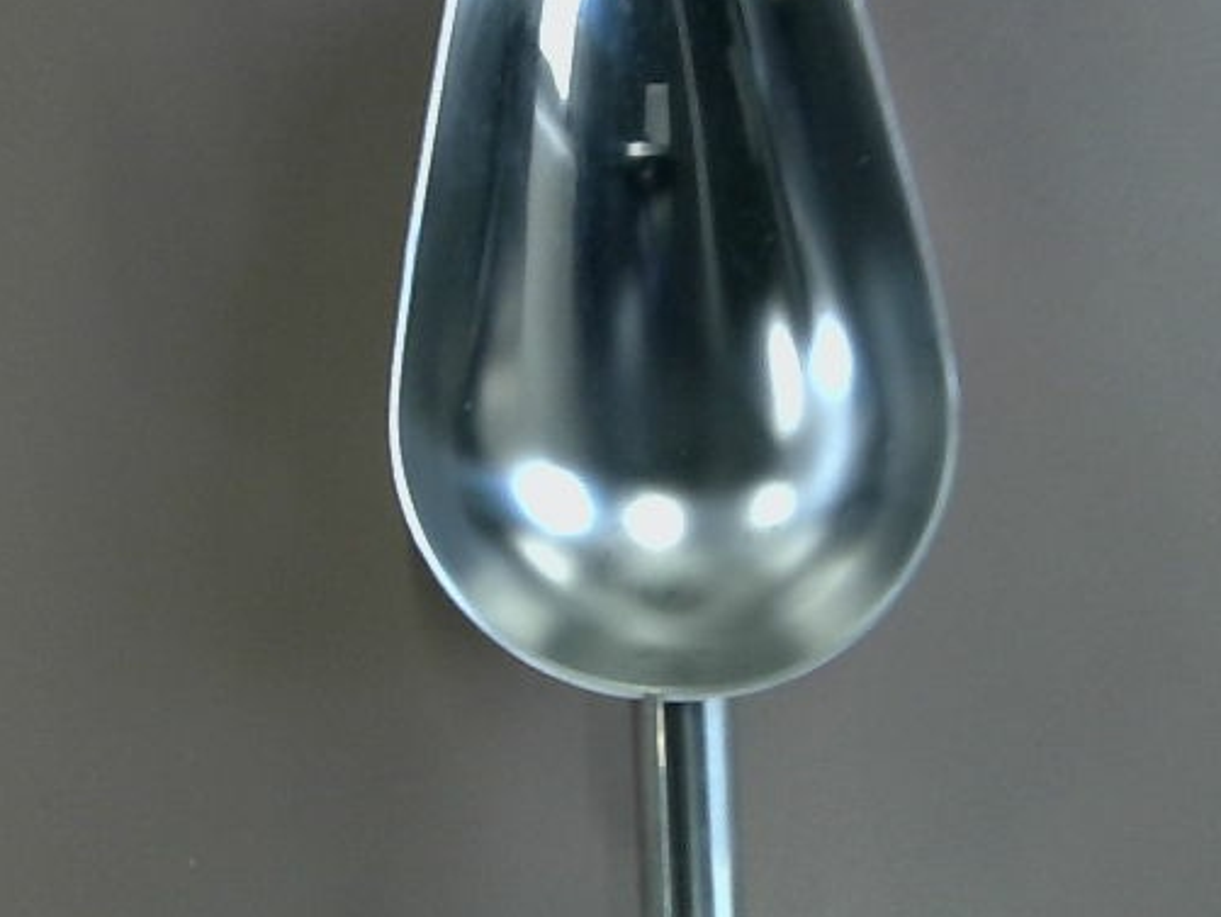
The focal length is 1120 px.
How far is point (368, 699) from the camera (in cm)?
26.0
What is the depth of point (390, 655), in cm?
25.8
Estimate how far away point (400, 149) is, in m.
0.242
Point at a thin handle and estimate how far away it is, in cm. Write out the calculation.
Location: (684, 735)
Edge pixels: (642, 821), (730, 818)
Apparent span = √((730 − 642)² + (821 − 818)²) = 88 px
Physical span ≈ 1.9 cm
Distance = focal length × physical span / apparent span = 1120 × 1.9 / 88 = 24.2 cm
